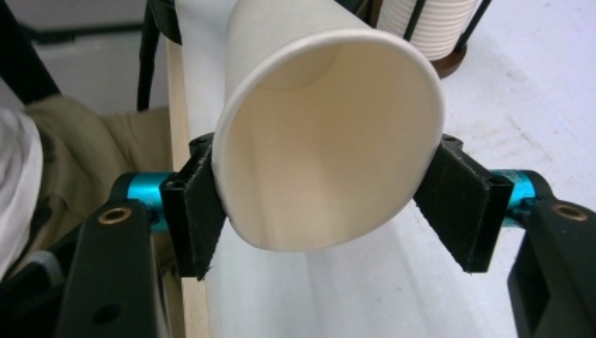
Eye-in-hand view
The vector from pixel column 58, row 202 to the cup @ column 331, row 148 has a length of 244 millimetres.
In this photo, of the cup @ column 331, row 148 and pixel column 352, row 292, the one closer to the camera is the cup @ column 331, row 148.
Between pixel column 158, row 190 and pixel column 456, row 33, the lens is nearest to pixel column 158, row 190.
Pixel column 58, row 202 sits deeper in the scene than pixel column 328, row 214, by 130 millimetres.
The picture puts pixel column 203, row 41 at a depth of 304 millimetres.
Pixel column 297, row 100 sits 160 millimetres from the camera.
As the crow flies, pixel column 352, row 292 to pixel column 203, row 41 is 267 millimetres.
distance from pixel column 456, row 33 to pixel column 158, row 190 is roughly 278 millimetres
